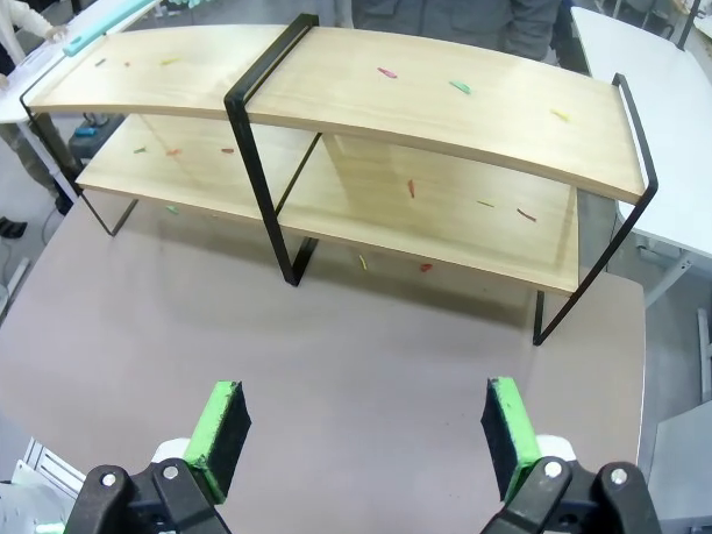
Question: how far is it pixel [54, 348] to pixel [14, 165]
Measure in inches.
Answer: Approximately 102.5 in.

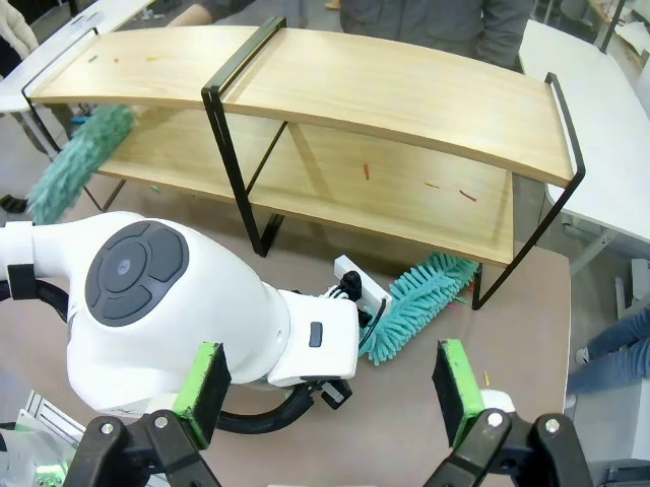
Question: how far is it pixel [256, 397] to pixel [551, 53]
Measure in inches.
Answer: Approximately 59.5 in.

